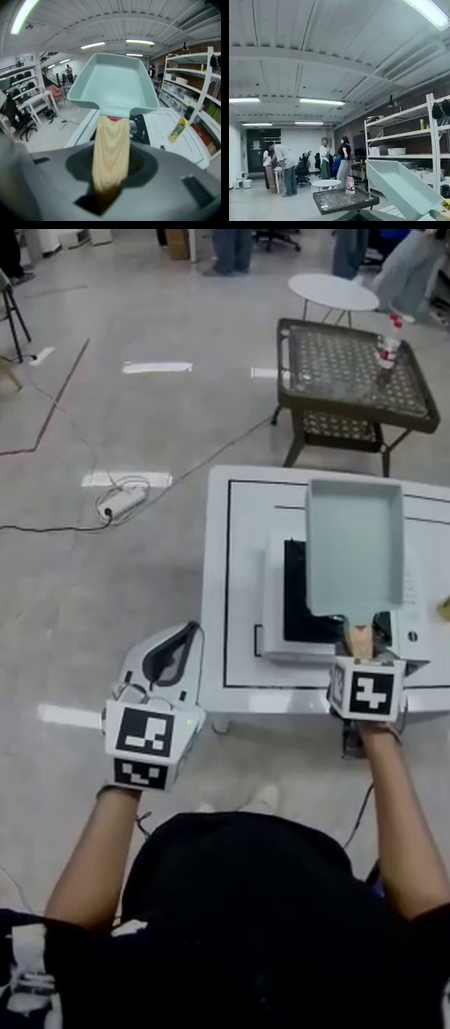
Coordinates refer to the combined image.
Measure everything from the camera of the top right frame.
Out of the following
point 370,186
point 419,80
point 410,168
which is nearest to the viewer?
point 410,168

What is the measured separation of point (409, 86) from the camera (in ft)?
9.564

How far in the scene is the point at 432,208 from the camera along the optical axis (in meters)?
0.189

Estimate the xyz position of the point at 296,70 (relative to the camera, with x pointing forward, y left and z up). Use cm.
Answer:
(293.4, 93.0, 87.5)

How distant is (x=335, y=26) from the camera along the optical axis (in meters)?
1.895

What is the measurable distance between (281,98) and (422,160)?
4.166 meters

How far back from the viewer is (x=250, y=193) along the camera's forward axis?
3419mm

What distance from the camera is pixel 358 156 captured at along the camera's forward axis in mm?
4568

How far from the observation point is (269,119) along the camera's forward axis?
5.662 metres

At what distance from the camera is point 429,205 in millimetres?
246

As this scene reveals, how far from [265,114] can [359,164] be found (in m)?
4.494

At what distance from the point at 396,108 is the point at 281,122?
4799 mm

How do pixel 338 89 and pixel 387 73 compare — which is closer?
pixel 387 73

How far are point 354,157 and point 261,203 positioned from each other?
11.635 ft

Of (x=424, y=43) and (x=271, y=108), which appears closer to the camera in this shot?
(x=424, y=43)

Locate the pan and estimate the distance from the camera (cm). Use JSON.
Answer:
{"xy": [406, 188], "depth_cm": 31.5}

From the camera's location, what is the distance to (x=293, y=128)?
5988 millimetres

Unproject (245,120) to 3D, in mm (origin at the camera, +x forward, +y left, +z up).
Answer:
(5371, 4131, -227)
